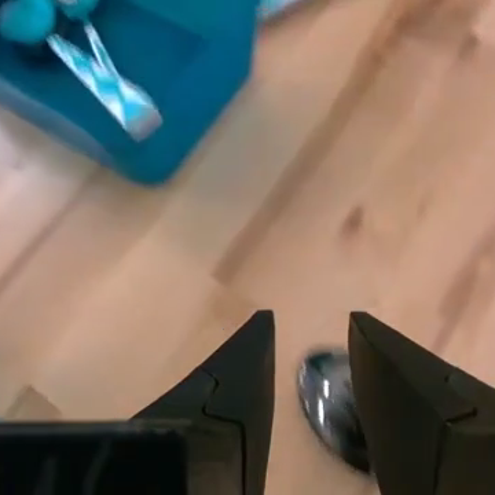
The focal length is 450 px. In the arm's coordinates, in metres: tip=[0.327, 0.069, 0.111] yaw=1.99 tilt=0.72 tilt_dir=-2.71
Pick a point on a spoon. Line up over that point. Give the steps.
Spoon: pixel (325, 370)
Spot straight below the gripper: (296, 376)
Error right in the picture ≈ 0.014 m
Error up in the picture ≈ 0.002 m
Picture right, in the arm's axes = (cos(yaw), sin(yaw)) = (cos(1.99), sin(1.99)) = (-0.407, 0.913)
Picture up, in the arm's axes = (-sin(yaw), cos(yaw)) = (-0.913, -0.407)
Move = error right × picture right + error up × picture up = 0.014 × (-0.407, 0.913) + 0.002 × (-0.913, -0.407) = (-0.008, 0.012) m
New position = tip + move = (0.327, 0.069) + (-0.008, 0.012) = (0.319, 0.081) m
Distance to move = √((-0.008)² + 0.012²) = 0.014 m
Lined up to begin with (within 0.02 m)? 0.014 < 0.02, so yes
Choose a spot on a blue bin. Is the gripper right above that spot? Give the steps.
Blue bin: pixel (178, 41)
Spot straight below the gripper: (296, 376)
Error right in the picture ≈ -0.071 m
Error up in the picture ≈ 0.205 m
Picture right, in the arm's axes = (cos(yaw), sin(yaw)) = (cos(1.99), sin(1.99)) = (-0.407, 0.913)
Picture up, in the arm's axes = (-sin(yaw), cos(yaw)) = (-0.913, -0.407)
Move = error right × picture right + error up × picture up = -0.071 × (-0.407, 0.913) + 0.205 × (-0.913, -0.407) = (-0.158, -0.148) m
New position = tip + move = (0.327, 0.069) + (-0.158, -0.148) = (0.169, -0.079) m
Distance to move = √((-0.158)² + (-0.148)²) = 0.216 m
Lined up (within 0.02 m)? 0.216 ≥ 0.02, so no
